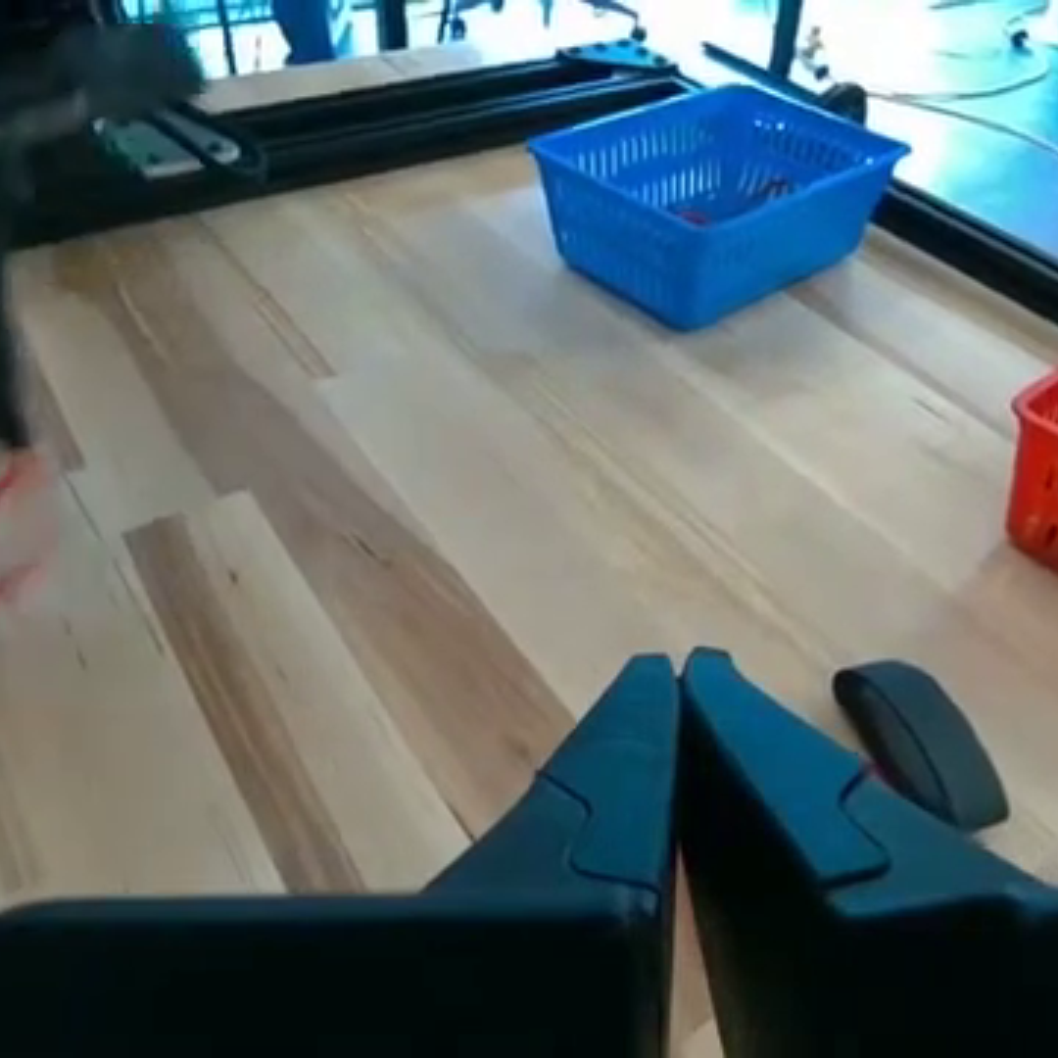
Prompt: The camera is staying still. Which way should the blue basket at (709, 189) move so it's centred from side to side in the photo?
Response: Left

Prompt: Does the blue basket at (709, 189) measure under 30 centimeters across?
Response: Yes

